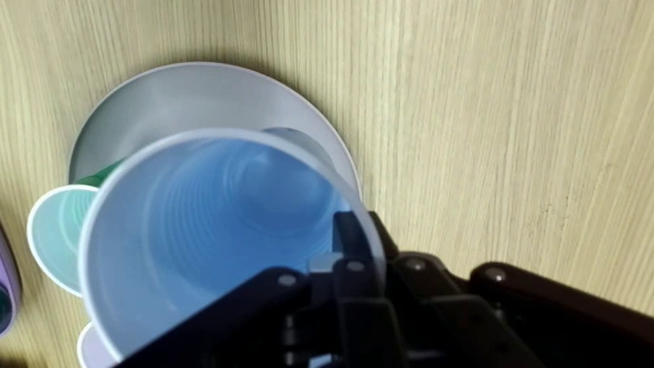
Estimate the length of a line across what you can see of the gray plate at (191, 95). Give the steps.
Actual size ≈ 20.7 cm
Edge pixels: (86, 120), (333, 128)
Size in pixels = √((333 - 86)² + (128 - 120)²) = 247 px
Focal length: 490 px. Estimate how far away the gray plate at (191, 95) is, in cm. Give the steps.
Distance = focal length × actual size / size in pixels = 490 × 20.7 / 247 = 41.1 cm
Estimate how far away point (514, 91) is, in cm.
37.8
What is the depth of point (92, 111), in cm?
40.6
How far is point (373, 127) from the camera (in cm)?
40.3
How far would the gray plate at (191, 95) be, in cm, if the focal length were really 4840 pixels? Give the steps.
Distance = focal length × actual size / size in pixels = 4840 × 20.7 / 247 = 405.6 cm
